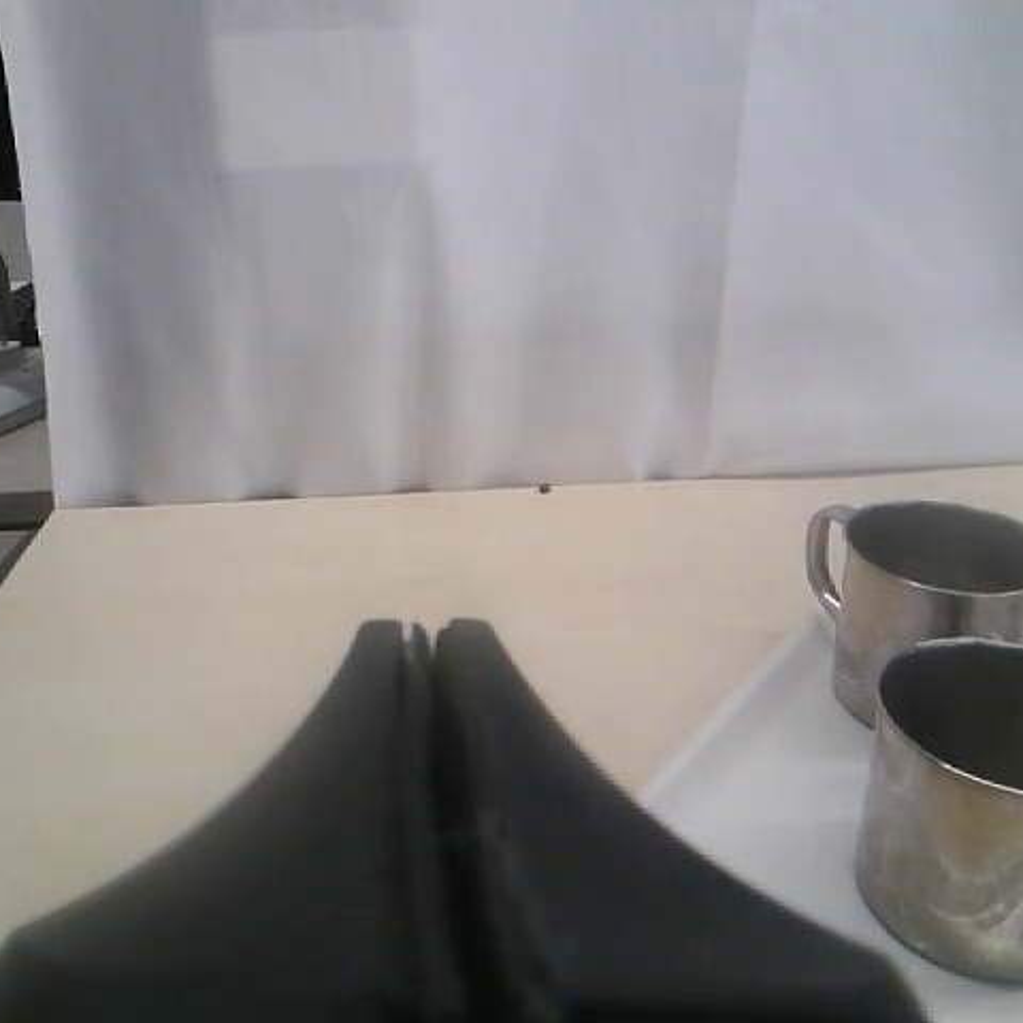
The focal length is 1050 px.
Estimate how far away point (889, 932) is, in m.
0.36
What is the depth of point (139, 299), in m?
0.64
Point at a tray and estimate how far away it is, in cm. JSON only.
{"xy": [753, 800], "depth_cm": 41.7}
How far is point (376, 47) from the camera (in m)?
0.58
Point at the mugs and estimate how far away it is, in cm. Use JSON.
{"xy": [996, 800], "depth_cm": 30.5}
